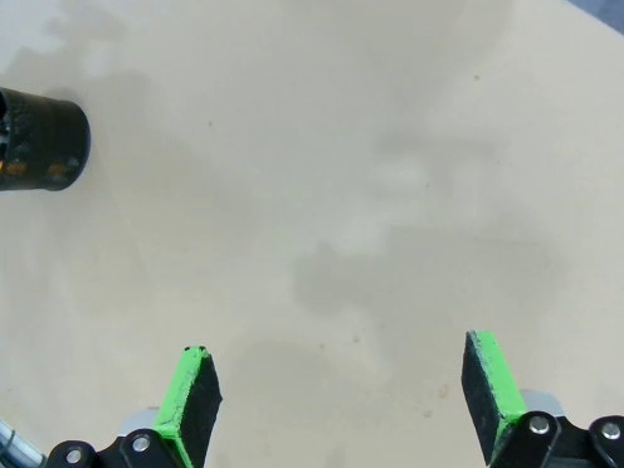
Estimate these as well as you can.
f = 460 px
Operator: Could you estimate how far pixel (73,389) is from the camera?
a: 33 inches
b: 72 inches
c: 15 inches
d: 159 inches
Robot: c
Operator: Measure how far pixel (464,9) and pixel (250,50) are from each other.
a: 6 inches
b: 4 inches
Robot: a
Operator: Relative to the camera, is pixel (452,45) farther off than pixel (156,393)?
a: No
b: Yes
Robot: a
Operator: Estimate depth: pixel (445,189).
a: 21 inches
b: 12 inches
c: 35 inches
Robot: b
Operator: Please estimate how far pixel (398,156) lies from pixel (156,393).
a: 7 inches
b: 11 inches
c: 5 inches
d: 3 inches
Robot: b
